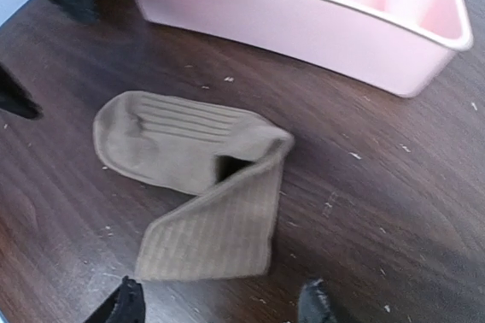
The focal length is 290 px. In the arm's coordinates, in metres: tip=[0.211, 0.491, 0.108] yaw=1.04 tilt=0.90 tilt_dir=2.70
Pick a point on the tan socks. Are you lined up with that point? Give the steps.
Tan socks: pixel (186, 149)
Going straight down, the gripper lands at: (236, 286)
Error right in the image: about -0.033 m
Error up in the image: about 0.100 m
Image right, in the arm's axes = (cos(yaw), sin(yaw)) = (cos(1.04), sin(1.04)) = (0.506, 0.862)
Image up, in the arm's axes = (-sin(yaw), cos(yaw)) = (-0.862, 0.506)
Move = error right * image right + error up * image up = -0.033 * (0.506, 0.862) + 0.100 * (-0.862, 0.506) = (-0.103, 0.022) m
Goal = tip + move = (0.211, 0.491) + (-0.103, 0.022) = (0.108, 0.513) m
Length of the move = sqrt((-0.103)^2 + 0.022^2) = 0.105 m
Lined up (within 0.02 m)? 0.105 >= 0.02, so no
